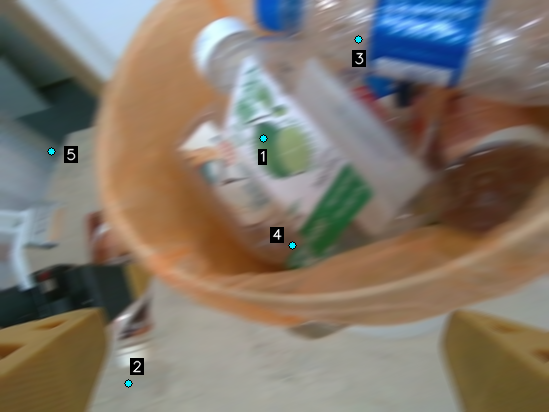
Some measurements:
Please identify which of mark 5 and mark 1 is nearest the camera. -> mark 1
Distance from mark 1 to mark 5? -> 83.9 cm
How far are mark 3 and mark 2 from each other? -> 50.2 cm
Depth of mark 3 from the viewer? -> 15.6 cm
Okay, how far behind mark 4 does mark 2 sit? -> 25.2 cm
